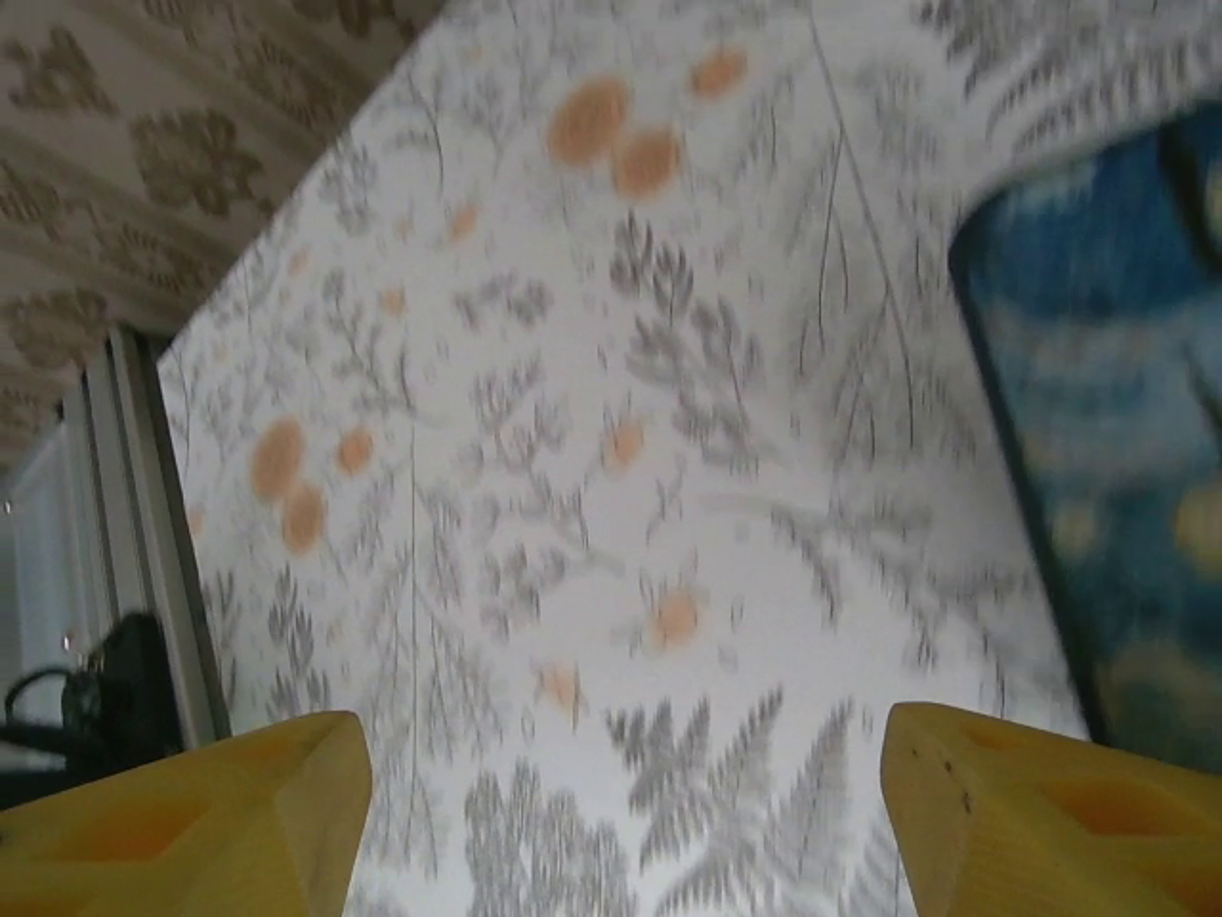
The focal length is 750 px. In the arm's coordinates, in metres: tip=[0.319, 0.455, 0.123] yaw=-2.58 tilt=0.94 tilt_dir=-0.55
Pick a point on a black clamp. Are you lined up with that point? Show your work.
Black clamp: pixel (115, 669)
Going straight down, the gripper lands at: (855, 738)
Error right in the image ≈ -0.336 m
Error up in the image ≈ 0.037 m
Image right, in the arm's axes = (cos(yaw), sin(yaw)) = (cos(-2.58), sin(-2.58)) = (-0.846, -0.533)
Image up, in the arm's axes = (-sin(yaw), cos(yaw)) = (0.533, -0.846)
Move = error right × image right + error up × image up = -0.336 × (-0.846, -0.533) + 0.037 × (0.533, -0.846) = (0.304, 0.148) m
New position = tip + move = (0.319, 0.455) + (0.304, 0.148) = (0.623, 0.603) m
Distance to move = √(0.304² + 0.148²) = 0.338 m
Lined up (within 0.02 m)? 0.338 ≥ 0.02, so no
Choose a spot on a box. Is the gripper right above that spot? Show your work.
Box: pixel (1127, 459)
Going straight down, the gripper lands at: (855, 738)
Error right in the image ≈ 0.062 m
Error up in the image ≈ 0.034 m
Image right, in the arm's axes = (cos(yaw), sin(yaw)) = (cos(-2.58), sin(-2.58)) = (-0.846, -0.533)
Image up, in the arm's axes = (-sin(yaw), cos(yaw)) = (0.533, -0.846)
Move = error right × image right + error up × image up = 0.062 × (-0.846, -0.533) + 0.034 × (0.533, -0.846) = (-0.034, -0.062) m
New position = tip + move = (0.319, 0.455) + (-0.034, -0.062) = (0.285, 0.393) m
Distance to move = √((-0.034)² + (-0.062)²) = 0.071 m
Lined up (within 0.02 m)? 0.071 ≥ 0.02, so no
